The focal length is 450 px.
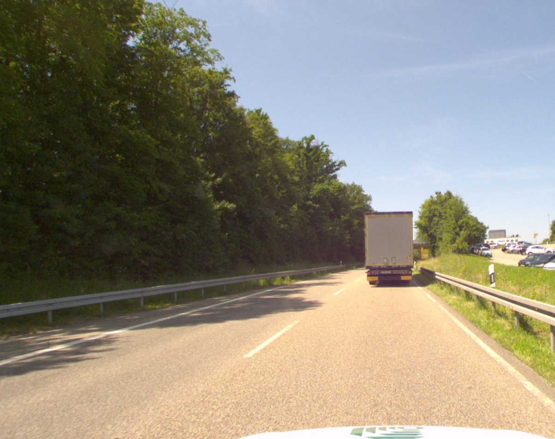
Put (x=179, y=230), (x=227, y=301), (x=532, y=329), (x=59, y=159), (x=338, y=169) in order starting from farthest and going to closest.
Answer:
(x=338, y=169)
(x=179, y=230)
(x=59, y=159)
(x=227, y=301)
(x=532, y=329)

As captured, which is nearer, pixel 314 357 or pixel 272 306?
pixel 314 357

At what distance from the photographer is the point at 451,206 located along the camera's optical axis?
61599 millimetres

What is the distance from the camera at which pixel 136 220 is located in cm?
2231

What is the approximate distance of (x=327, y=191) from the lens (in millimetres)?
63335

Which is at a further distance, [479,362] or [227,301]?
[227,301]

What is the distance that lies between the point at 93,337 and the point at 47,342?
784mm

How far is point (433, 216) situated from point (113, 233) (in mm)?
61167

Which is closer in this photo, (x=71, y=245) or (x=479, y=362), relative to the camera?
(x=479, y=362)

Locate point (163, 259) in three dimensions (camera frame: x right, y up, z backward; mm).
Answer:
(-5750, -2203, -26247)

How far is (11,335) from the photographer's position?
12.9m

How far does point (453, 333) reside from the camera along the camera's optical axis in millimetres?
8222

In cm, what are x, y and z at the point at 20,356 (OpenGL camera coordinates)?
(-418, -234, -867)

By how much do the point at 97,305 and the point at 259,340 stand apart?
39.8ft

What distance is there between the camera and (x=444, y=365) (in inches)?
230

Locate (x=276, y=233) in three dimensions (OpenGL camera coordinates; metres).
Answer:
(0.31, -1.42, -45.39)

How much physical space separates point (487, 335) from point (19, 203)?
66.5ft

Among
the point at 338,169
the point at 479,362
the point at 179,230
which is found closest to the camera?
the point at 479,362

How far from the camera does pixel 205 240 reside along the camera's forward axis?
31.7m

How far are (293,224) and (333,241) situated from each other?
31097mm

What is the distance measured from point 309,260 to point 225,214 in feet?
92.6

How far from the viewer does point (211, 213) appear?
27339 millimetres

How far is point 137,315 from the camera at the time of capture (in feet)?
51.8
